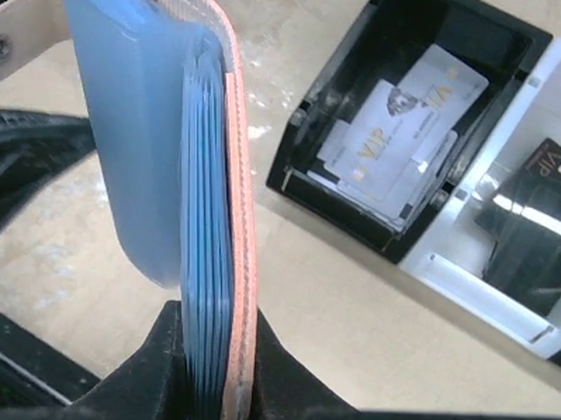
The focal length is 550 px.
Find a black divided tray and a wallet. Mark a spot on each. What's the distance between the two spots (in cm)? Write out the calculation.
Black divided tray: at (414, 10), depth ≈ 41.2 cm
Wallet: at (155, 44), depth ≈ 12.3 cm
Gap in the image plane ≈ 21.2 cm
Depth gap = 41.2 - 12.3 = 28.9 cm
Straight-line distance = sqrt(gap in the image plane^2 + depth gap^2) = sqrt(21.2^2 + 28.9^2) = 35.8 cm
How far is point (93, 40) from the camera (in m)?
0.135
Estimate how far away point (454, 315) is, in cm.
43.2
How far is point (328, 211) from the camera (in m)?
0.425
